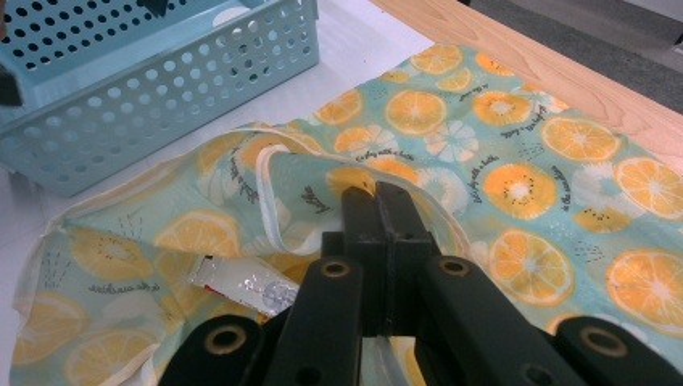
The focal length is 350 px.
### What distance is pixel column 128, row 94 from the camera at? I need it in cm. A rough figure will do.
roughly 26 cm

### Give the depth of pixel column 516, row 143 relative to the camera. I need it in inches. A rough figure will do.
roughly 11 in

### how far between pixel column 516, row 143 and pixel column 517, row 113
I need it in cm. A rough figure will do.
roughly 3 cm

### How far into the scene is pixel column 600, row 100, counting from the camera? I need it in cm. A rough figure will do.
roughly 32 cm

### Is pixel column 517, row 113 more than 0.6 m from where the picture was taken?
no

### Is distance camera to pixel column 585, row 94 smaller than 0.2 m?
no

